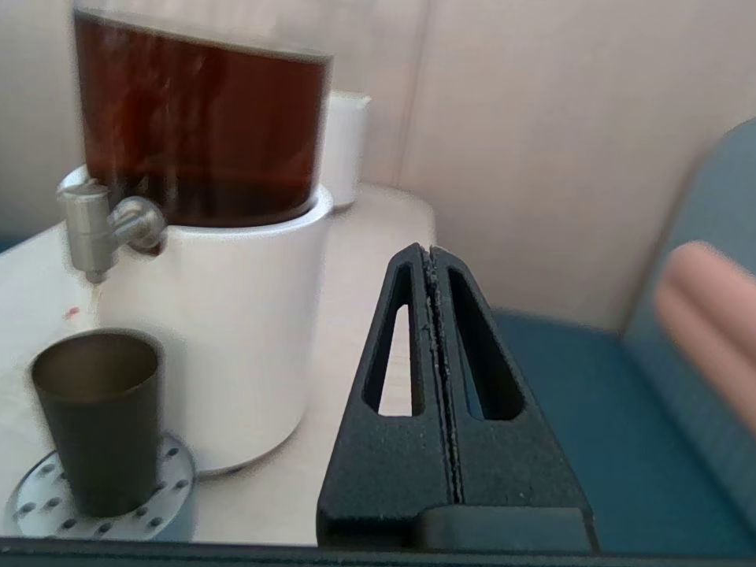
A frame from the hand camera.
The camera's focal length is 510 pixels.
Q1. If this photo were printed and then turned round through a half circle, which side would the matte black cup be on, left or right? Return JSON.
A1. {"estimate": "right"}

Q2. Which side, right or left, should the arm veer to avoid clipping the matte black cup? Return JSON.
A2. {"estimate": "right"}

